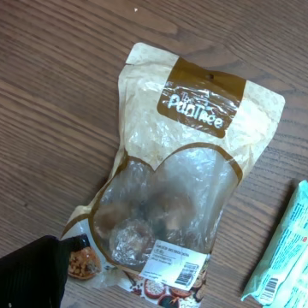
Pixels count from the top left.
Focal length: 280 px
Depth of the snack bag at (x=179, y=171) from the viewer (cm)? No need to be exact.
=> Its depth is about 24 centimeters.
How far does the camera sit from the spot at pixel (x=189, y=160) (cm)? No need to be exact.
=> I'd estimate 25 centimeters.
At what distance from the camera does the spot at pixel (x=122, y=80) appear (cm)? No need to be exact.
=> Somewhere near 25 centimeters.
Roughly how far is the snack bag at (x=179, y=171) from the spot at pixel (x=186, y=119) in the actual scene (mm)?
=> Close to 47 millimeters.
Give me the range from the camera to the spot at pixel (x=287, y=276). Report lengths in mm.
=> Depth: 245 millimeters.
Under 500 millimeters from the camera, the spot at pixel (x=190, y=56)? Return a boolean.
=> true
